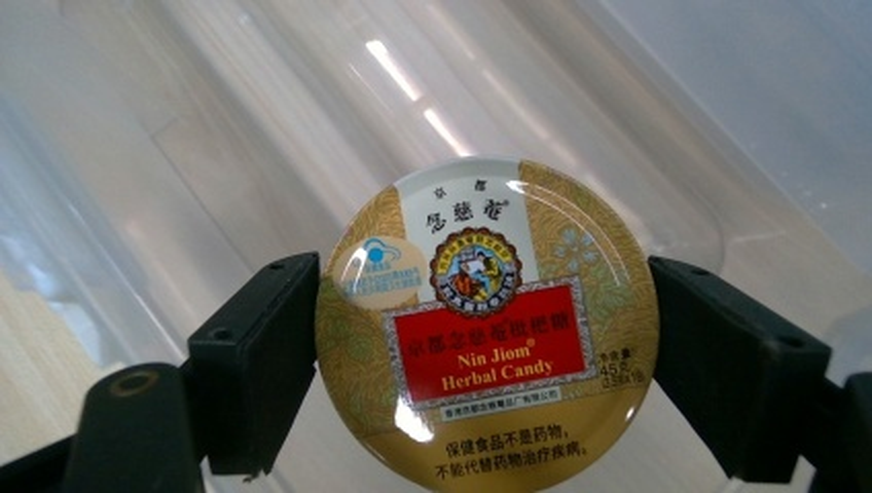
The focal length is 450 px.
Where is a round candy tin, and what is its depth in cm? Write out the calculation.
Location: (486, 331)
Endpoints: (317, 324), (657, 324)
Size in pixels = 657 - 317 = 340 px
True size ~ 6.0 cm
Distance = focal length * true size / size in pixels = 450 * 6.0 / 340 = 7.9 cm
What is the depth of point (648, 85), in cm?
21.2
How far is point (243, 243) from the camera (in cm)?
19.6
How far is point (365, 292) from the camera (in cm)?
7.9
